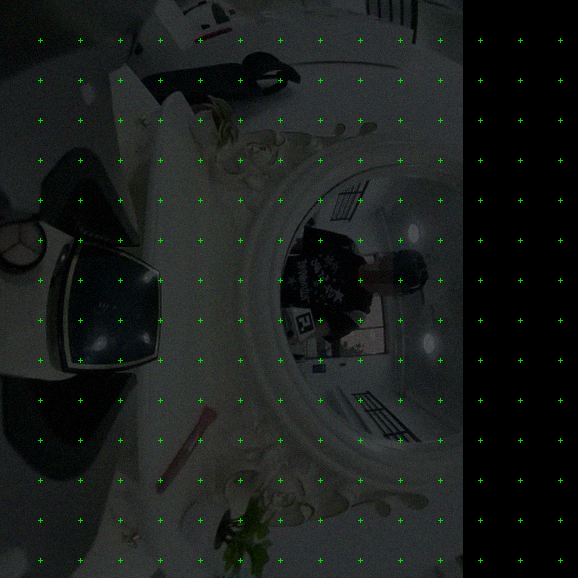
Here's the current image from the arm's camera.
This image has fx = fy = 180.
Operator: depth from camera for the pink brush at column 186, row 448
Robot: 134 mm.
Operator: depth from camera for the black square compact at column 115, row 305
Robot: 93 mm.
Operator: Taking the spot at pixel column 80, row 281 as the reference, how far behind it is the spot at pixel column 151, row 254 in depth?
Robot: 73 mm.
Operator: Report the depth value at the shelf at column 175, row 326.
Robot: 167 mm.
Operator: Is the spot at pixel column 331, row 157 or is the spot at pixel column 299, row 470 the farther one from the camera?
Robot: The spot at pixel column 331, row 157.
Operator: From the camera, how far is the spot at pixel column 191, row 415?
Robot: 166 mm.
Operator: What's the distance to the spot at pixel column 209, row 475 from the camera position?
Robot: 168 mm.
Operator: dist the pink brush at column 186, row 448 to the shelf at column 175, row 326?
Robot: 125 mm.
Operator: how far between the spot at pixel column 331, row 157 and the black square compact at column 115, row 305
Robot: 327 mm.
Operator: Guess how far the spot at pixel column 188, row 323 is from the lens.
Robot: 192 mm.
